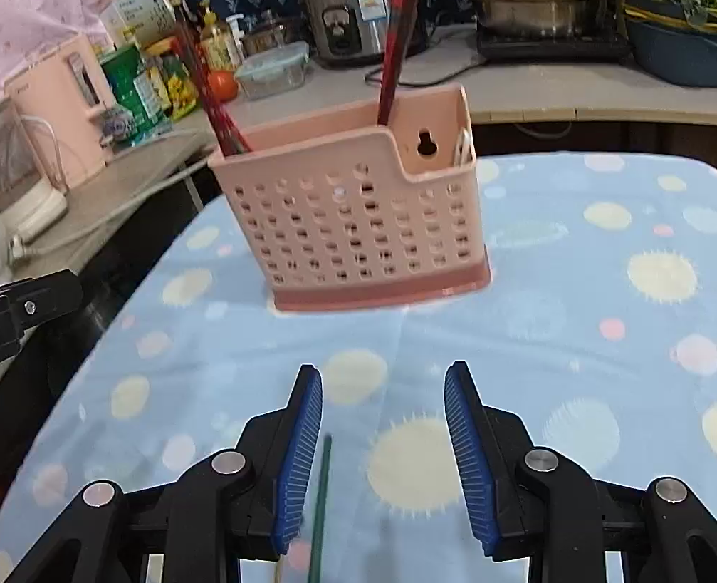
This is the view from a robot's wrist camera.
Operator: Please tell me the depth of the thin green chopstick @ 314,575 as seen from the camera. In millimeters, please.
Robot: Approximately 209 millimeters.
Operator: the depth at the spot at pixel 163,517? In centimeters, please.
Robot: The camera is 7.0 centimeters from the spot at pixel 163,517.
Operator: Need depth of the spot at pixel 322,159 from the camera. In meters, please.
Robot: 0.274 meters.
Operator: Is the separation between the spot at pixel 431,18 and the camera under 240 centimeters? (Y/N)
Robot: Y
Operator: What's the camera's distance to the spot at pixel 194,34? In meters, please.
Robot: I'd estimate 0.915 meters.
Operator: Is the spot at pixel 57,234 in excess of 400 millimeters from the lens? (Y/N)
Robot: Y
